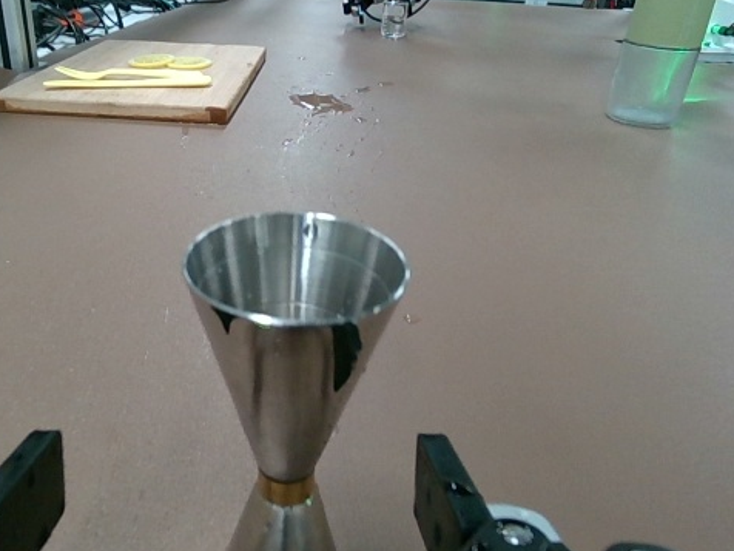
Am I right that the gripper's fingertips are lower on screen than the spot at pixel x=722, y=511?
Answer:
no
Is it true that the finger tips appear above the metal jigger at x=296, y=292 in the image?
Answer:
no
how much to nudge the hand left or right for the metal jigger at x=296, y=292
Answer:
right by 1.4 cm
